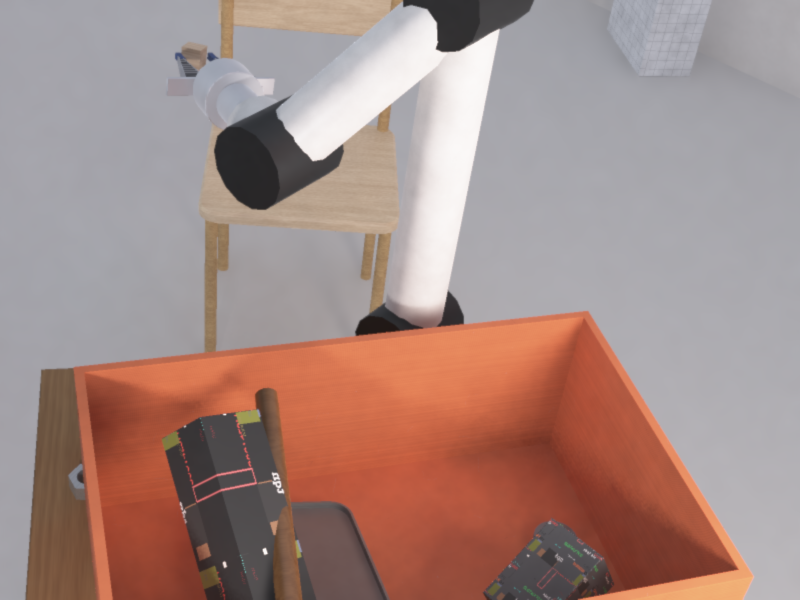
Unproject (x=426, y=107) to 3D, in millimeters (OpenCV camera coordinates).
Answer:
(28, -204, 1241)

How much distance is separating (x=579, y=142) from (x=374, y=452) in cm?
254.6

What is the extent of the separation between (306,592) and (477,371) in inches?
15.11

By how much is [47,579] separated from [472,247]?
7.042 ft

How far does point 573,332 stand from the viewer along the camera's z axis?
1.414m

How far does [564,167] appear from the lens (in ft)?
12.106

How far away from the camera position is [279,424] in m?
1.238

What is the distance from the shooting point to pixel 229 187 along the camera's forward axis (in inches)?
49.74

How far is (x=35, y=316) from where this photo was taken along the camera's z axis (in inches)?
113.49

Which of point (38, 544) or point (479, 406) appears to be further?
point (479, 406)

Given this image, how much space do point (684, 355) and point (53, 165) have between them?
185.3 cm

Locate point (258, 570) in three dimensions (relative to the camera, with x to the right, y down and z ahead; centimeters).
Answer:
(-13.4, 25.5, 110.7)

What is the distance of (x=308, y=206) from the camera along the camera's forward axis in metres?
2.572

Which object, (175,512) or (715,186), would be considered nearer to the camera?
(175,512)

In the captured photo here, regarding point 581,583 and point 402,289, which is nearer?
point 581,583

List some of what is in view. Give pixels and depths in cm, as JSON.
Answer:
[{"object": "cube", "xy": [195, 54], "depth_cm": 147.8}]

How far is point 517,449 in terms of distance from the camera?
59.94 inches

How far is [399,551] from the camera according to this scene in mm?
1373
